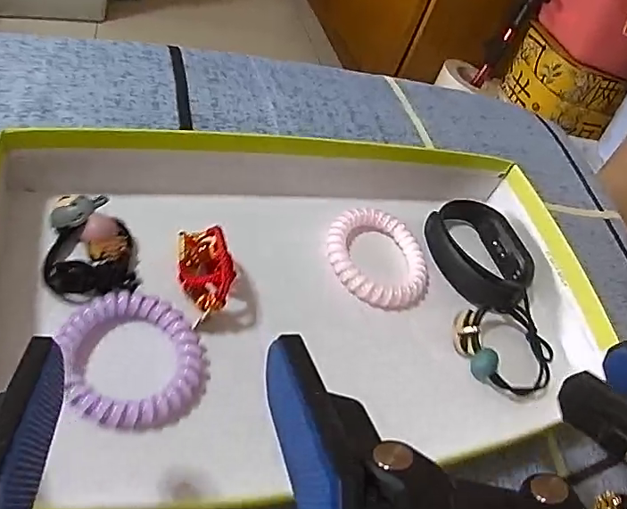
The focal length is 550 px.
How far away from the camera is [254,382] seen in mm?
198

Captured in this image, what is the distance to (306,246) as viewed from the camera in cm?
24.9

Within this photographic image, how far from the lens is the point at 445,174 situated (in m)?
0.294

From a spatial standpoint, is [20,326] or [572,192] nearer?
[20,326]

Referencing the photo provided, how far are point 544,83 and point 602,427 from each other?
0.994m

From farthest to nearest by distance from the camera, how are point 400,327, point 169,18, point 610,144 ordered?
point 169,18
point 610,144
point 400,327

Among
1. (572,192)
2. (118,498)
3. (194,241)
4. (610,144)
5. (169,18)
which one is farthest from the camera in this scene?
(169,18)

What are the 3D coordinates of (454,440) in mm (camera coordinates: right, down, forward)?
(61, 75, 213)

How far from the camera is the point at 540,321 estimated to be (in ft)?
0.913

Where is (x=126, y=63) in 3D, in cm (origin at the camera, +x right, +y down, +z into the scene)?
(-10.5, -11.0, 28.8)

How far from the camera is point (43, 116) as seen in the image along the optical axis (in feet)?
0.793

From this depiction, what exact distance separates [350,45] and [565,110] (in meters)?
0.585

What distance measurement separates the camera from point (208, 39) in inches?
51.15

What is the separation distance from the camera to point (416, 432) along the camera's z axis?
0.209 m

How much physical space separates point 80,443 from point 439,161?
21.9cm

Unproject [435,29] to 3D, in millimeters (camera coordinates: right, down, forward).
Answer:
(270, -441, 1039)

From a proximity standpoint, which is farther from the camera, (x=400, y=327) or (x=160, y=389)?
(x=400, y=327)

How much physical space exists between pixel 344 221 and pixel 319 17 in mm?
1441

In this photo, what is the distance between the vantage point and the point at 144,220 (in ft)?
0.739

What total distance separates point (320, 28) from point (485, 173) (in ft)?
4.493

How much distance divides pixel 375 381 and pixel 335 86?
0.658 feet

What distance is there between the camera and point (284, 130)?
294 millimetres

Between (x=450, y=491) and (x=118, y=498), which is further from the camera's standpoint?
(x=118, y=498)
